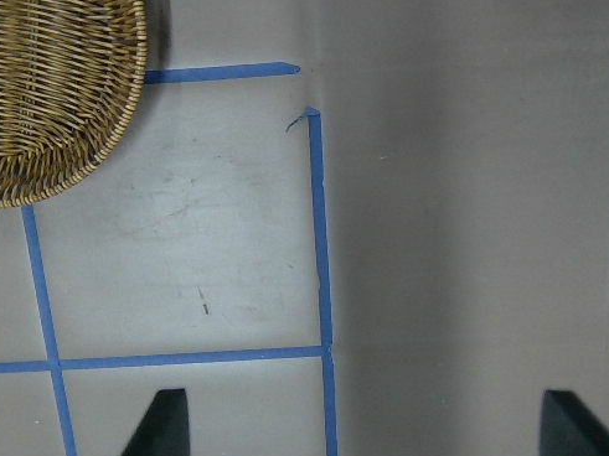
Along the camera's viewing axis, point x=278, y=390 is 50.4 centimetres out.
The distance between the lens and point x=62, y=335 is 49.3 centimetres.
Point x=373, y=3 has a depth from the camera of 42.5 centimetres.
